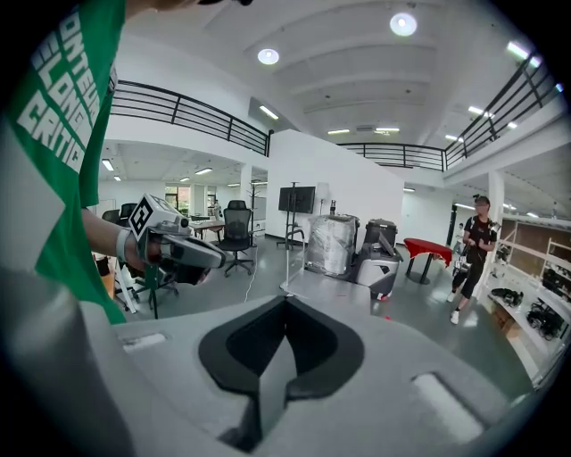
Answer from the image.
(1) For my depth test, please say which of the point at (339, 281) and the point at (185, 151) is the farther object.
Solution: the point at (185, 151)
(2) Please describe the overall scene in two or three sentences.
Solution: The fisheye view shows a spacious, high-ceilinged interior with white walls, a grey floor and an upper level bordered by black railings. A person in a green shirt with white lettering stands close by on the left with a device at the hand, while another person in dark clothing and a cap stands on the right beside white shelving. Office chairs, a dark screen, wrapped equipment and a table with a red cover occupy the middle of the room.
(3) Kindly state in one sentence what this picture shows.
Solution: The picture shows a wide-angle view of a large, bright workspace with two people, office chairs and assorted equipment, seen from behind a gripper.
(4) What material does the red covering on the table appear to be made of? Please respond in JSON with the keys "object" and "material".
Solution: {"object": "red table covering", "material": "fabric"}
